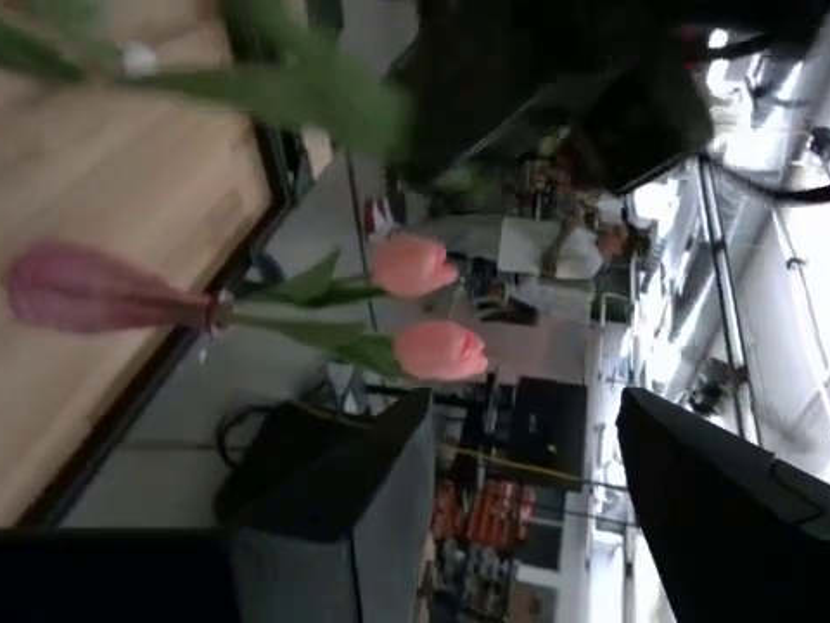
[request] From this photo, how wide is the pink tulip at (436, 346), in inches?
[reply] 1.3
